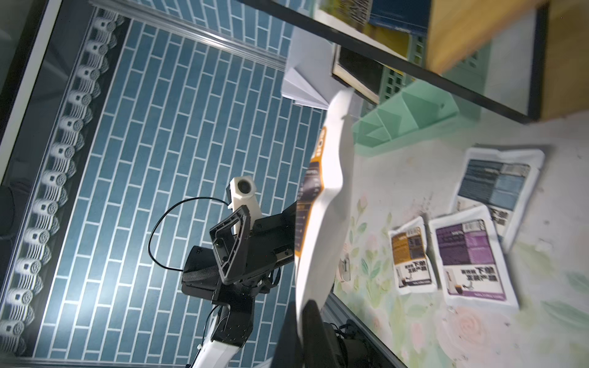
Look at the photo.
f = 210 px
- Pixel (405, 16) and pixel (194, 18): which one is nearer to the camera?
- pixel (405, 16)
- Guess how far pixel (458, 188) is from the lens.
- 33.8 centimetres
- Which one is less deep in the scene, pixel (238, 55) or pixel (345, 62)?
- pixel (345, 62)
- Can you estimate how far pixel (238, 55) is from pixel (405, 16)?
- 58.8 centimetres
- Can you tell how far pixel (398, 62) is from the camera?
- 18.6 centimetres
